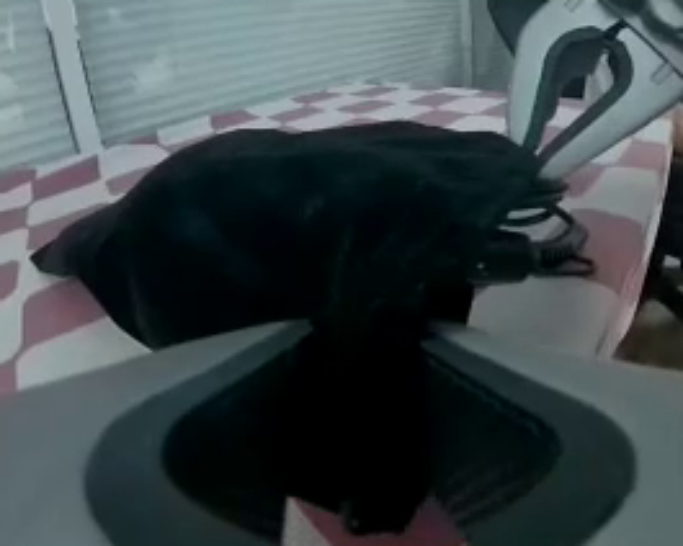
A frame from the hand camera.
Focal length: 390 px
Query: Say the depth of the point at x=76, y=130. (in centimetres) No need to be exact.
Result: 46 centimetres
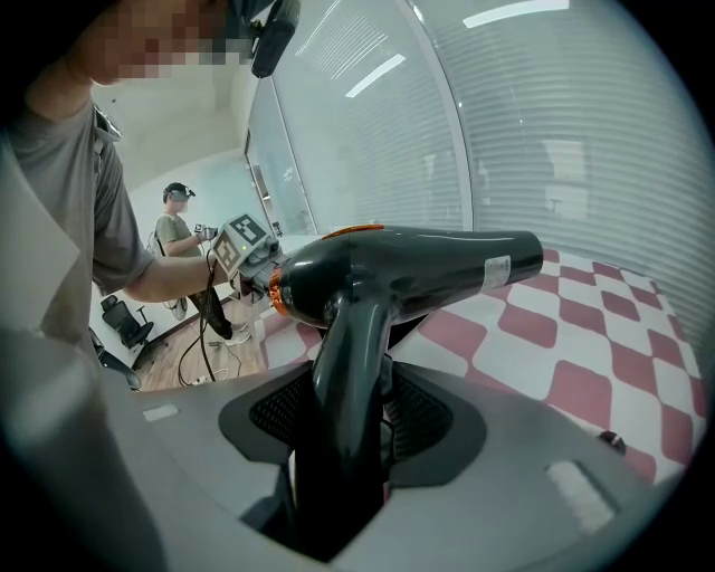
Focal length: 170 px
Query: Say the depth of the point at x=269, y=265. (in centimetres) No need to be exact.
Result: 27 centimetres
